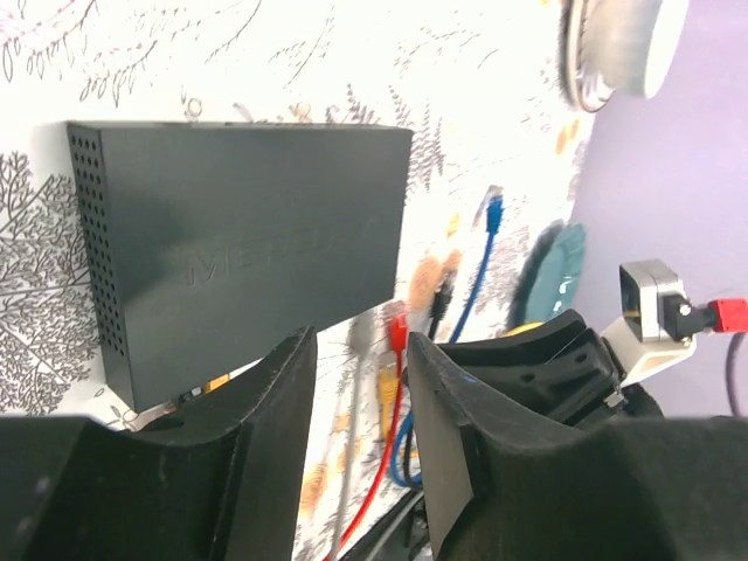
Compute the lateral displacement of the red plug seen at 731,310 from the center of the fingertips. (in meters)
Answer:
0.196 m right.
